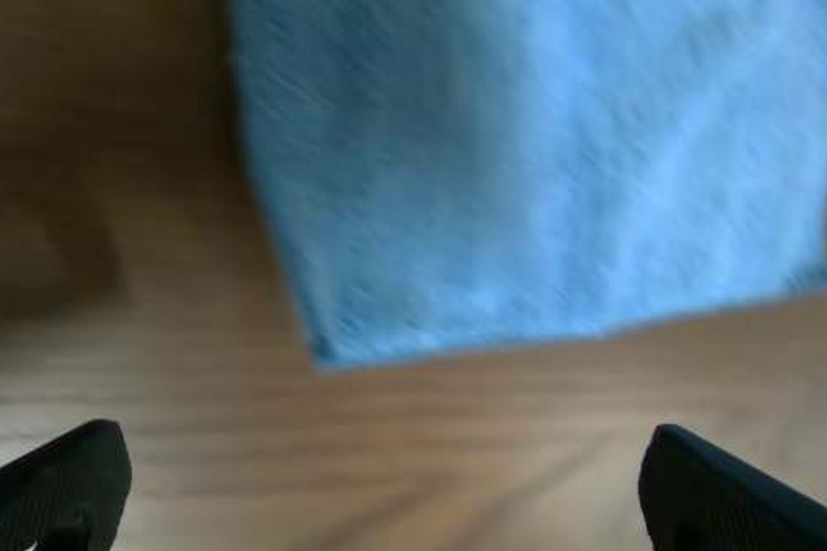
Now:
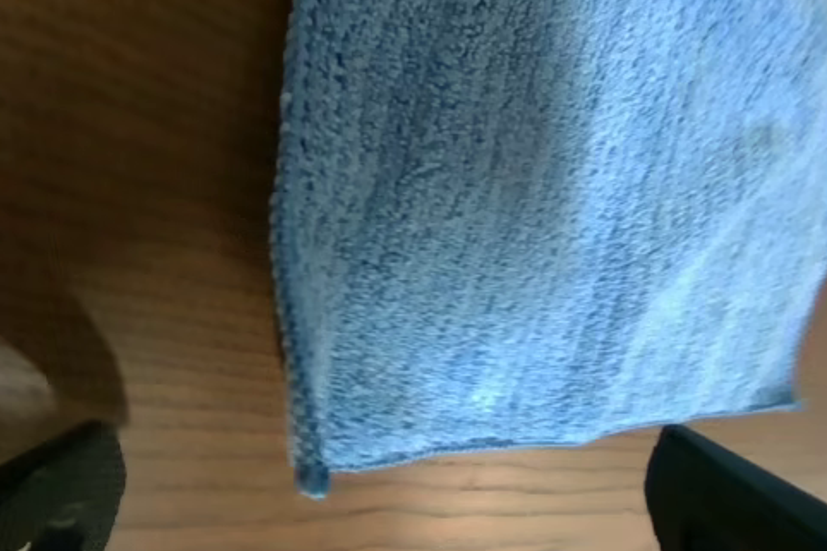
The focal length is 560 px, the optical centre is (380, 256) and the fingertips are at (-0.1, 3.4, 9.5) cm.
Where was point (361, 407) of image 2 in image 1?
[363, 307]
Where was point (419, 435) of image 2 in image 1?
[428, 333]
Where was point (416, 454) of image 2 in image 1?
[430, 351]
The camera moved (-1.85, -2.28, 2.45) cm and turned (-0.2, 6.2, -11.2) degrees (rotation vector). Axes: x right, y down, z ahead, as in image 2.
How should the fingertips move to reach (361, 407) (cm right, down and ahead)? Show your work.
Match in image 1: (363, 307)
Lens distortion: small
Without the rotation = (363, 307) rotated by (0.2, -6.2, 11.2) degrees = (293, 295)
Disparity in y = 295 - 407 = -112 px
Pixels from centre = 295 - 256 = 39 px
Depth = (focal length × move down - pixels from centre × move ahead) / disparity = (560 × (-2.28) - 39 × 2.45) / (-112) = (-1276.8 - 95.55) / (-112) = -1372.35 / (-112) = 12.3 cm
Right of the camera = (x - centre x) × depth / focal length = (361 - 380) × 12.3 / 560 = -0.4 cm
Down from the camera = (y - centre y) × depth / focal length = (407 - 256) × 12.3 / 560 = 3.3 cm
From the fingertips = (right, down, depth) - fingertips = (-0.4, 3.3, 12.3) - (-0.1, 3.4, 9.5) = (-0.3, -0.1, 2.8) cm
Between the fingers? no
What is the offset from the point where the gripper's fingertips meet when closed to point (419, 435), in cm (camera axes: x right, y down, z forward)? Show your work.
Match in image 1: (428, 333)
Lens distortion: small
Without the rotation = (428, 333) rotated by (0.2, -6.2, 11.2) degrees = (352, 333)
Disparity in y = 333 - 435 = -102 px
Pixels from centre = 333 - 256 = 77 px
Depth = (focal length × move down - pixels from centre × move ahead) / disparity = (560 × (-2.28) - 77 × 2.45) / (-102) = (-1276.8 - 188.65) / (-102) = -1465.45 / (-102) = 14.4 cm
Right of the camera = (x - centre x) × depth / focal length = (419 - 380) × 14.4 / 560 = 1.0 cm
Down from the camera = (y - centre y) × depth / focal length = (435 - 256) × 14.4 / 560 = 4.6 cm
From the fingertips = (right, down, depth) - fingertips = (1.0, 4.6, 14.4) - (-0.1, 3.4, 9.5) = (1.1, 1.2, 4.9) cm
Between the fingers? no
